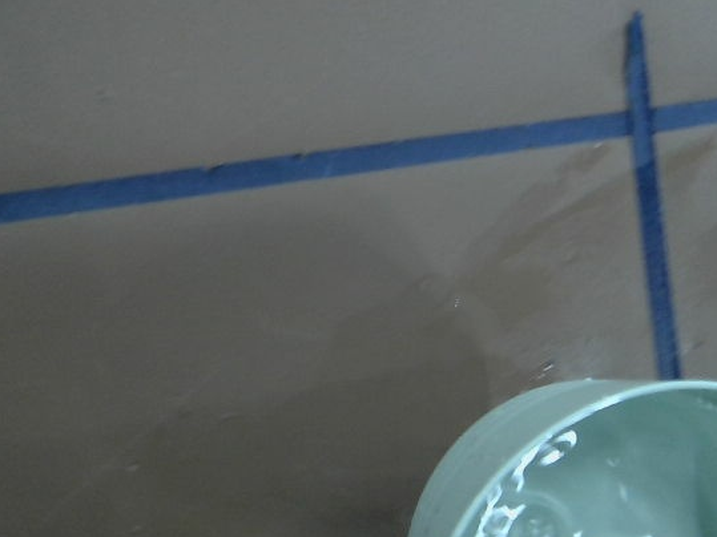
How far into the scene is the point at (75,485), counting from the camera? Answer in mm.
214 millimetres
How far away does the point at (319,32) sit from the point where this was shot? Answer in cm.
21.4 centimetres
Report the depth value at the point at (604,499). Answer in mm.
189 millimetres
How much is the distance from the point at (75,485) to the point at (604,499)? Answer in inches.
6.9 inches
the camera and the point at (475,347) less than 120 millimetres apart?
No
